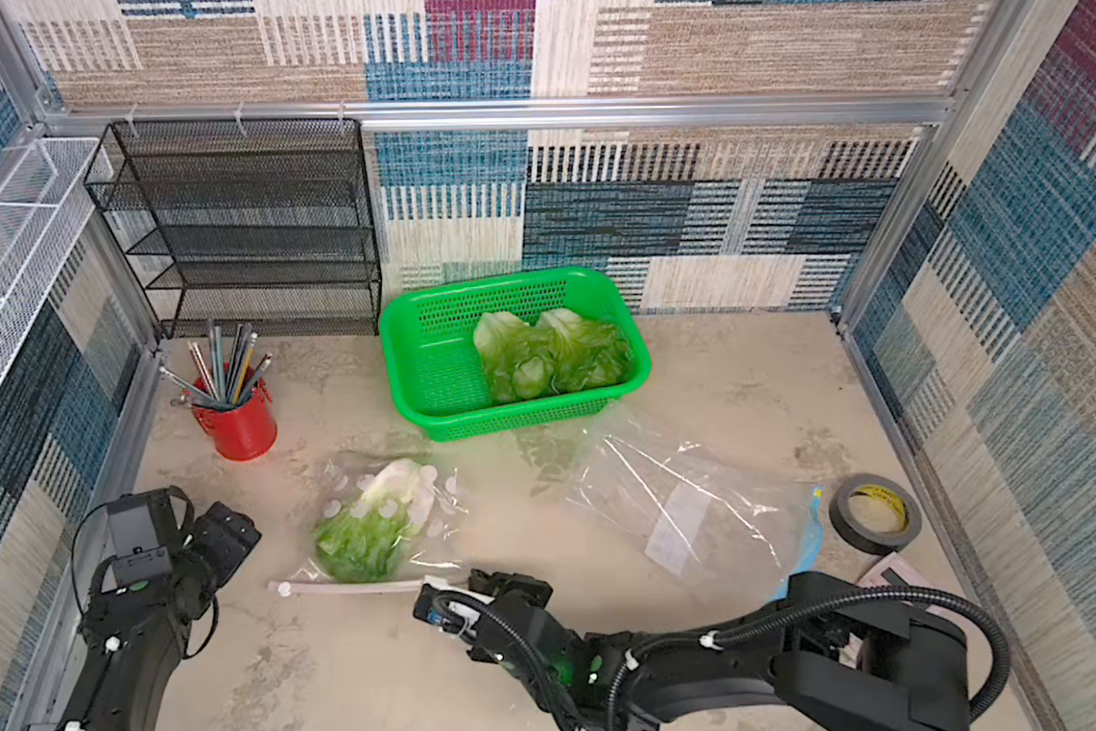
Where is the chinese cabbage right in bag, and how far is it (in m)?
(582, 353), 1.045 m
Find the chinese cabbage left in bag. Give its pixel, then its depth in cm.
(513, 359), 103.4 cm
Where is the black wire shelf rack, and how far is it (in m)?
(232, 227), 1.111 m
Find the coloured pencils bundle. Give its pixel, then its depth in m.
(213, 379), 1.020 m
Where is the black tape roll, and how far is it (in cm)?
(873, 544), 95.0 cm
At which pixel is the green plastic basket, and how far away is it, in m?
(515, 352), 1.038 m
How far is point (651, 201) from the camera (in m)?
1.10
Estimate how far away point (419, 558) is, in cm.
86.8
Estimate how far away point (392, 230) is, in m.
1.13
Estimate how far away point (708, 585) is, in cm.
91.6
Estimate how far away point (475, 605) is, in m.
0.63
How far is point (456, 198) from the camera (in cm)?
109.0
